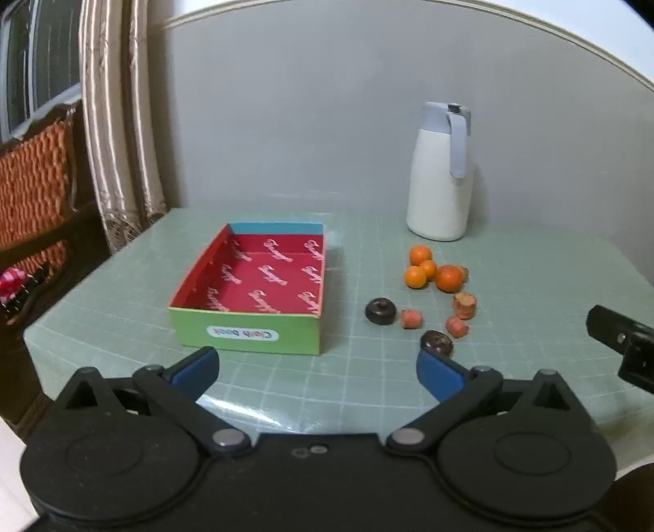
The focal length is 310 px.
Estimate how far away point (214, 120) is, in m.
0.62
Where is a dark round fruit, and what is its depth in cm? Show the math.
Pixel: (380, 311)
Edges: (365, 311), (396, 311)
Size in pixels = 396 - 365 = 31 px
Physical size ~ 3.5 cm
Depth = focal length * physical size / size in pixels = 310 * 3.5 / 31 = 35.0 cm
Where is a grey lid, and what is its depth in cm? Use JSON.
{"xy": [434, 120], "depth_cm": 42.9}
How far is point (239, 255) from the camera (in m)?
0.50
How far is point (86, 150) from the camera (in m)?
0.57
